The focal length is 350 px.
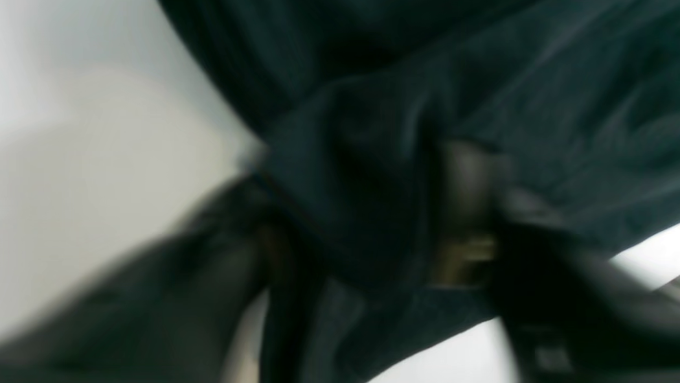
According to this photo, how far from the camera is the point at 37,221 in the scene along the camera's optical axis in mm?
94

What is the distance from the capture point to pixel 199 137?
0.332ft

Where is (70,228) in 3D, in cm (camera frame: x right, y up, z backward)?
(-6.8, -0.9, -9.7)

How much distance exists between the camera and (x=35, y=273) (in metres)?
0.10

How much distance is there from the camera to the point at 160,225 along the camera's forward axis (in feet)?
0.34

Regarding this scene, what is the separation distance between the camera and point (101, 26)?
86 millimetres

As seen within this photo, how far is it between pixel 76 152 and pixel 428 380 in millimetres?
165

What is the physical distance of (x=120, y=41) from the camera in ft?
0.29

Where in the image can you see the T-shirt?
(537, 73)

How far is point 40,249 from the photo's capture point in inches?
3.80

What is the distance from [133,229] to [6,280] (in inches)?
1.20

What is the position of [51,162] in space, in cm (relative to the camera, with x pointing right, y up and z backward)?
(-6.9, 0.7, -9.1)

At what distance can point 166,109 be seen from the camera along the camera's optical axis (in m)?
0.10
